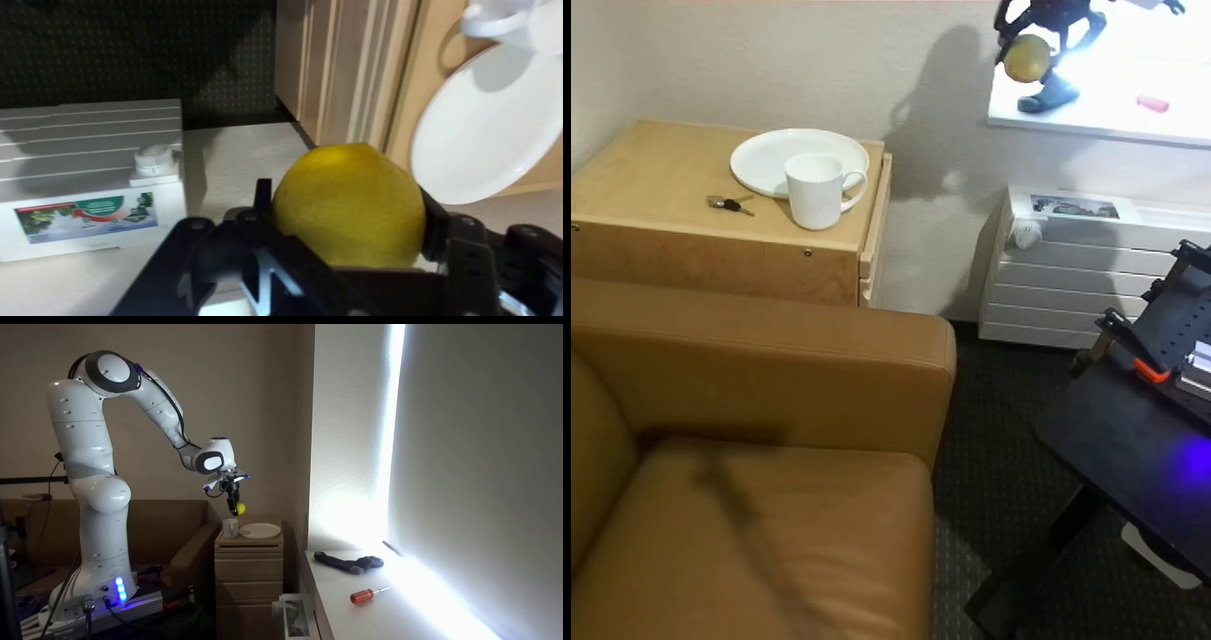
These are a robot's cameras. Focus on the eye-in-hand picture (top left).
point-to-point distance the spot at pixel (255, 167)–the lemon at pixel (347, 211): 72.8 cm
point-to-point distance the spot at pixel (265, 144)–the spot at pixel (368, 153): 82.3 cm
point-to-point distance the spot at pixel (100, 96)–the spot at pixel (28, 246): 62.7 cm
